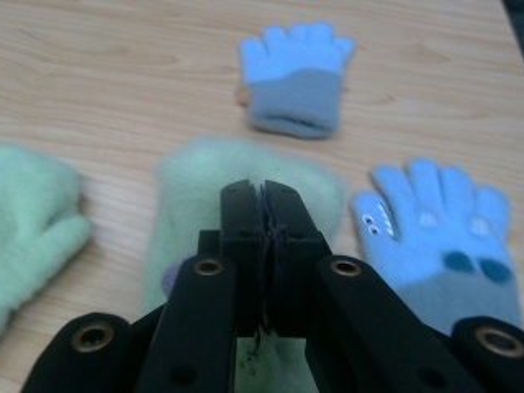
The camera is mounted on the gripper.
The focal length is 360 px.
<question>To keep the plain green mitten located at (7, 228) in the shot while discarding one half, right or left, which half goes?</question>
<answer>right</answer>
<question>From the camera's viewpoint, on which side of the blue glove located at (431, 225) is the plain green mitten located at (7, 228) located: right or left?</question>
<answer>left</answer>
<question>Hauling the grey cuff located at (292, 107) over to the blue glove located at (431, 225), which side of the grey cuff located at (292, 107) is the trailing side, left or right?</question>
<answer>left</answer>
